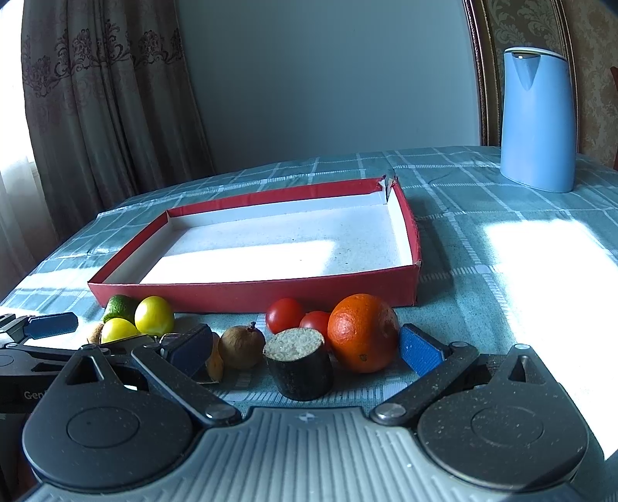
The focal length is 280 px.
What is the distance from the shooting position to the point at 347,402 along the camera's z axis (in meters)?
0.136

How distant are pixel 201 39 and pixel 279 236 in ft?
4.245

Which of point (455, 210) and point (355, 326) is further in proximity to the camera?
point (455, 210)

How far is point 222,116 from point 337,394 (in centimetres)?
135.2

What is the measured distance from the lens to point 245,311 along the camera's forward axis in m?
0.218

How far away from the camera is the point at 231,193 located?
1.642ft

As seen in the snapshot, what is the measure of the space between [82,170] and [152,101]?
1.541 ft

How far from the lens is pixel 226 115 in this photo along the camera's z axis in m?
1.196

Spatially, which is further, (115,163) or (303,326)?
(115,163)

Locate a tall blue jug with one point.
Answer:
[537,119]

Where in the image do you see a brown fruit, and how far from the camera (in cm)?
[241,347], 16.5 cm

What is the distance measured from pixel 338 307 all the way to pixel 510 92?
0.457m

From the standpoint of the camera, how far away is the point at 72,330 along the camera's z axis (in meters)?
0.191

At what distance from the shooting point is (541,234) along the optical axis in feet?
0.753

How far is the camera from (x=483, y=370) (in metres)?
0.074

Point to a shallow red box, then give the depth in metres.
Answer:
(251,297), 0.208 metres

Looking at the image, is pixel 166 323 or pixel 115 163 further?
pixel 115 163

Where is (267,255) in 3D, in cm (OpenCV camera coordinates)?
(-3.8, -0.2, 29.1)

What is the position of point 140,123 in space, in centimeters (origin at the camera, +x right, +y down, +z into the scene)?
(-64.3, -52.0, 90.7)

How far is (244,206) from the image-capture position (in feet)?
1.241
